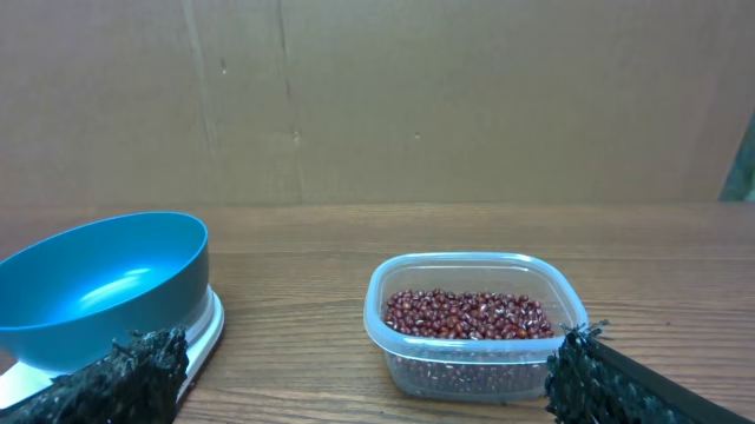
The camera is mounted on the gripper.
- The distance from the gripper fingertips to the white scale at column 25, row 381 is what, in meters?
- 0.361 m
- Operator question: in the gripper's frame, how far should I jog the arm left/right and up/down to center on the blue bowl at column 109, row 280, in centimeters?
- 26.2 cm to the left, 14.7 cm down
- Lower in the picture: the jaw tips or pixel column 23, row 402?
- pixel column 23, row 402
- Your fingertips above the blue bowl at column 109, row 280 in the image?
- no
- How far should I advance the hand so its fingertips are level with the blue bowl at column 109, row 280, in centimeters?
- 23.7 cm
